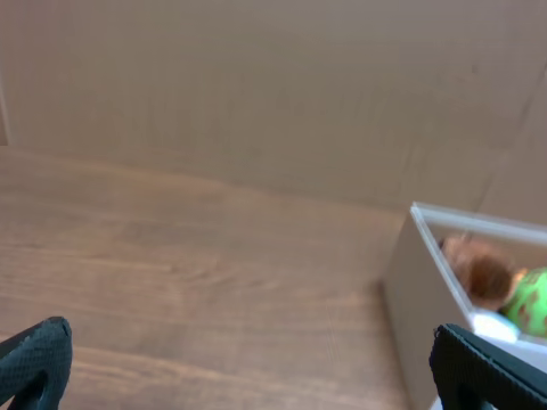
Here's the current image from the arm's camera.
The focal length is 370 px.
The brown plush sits 29.6 cm from the gripper's fingertips.
